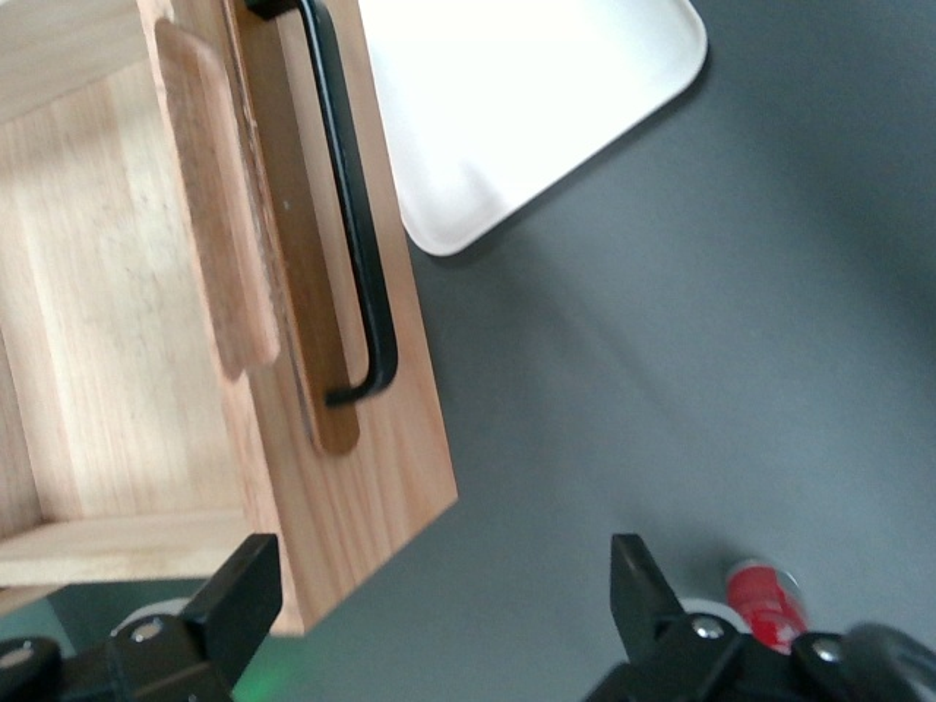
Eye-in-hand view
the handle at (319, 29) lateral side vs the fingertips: Left
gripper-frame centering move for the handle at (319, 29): 0.05 metres left, 0.17 metres up
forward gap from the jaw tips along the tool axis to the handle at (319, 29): 0.08 metres
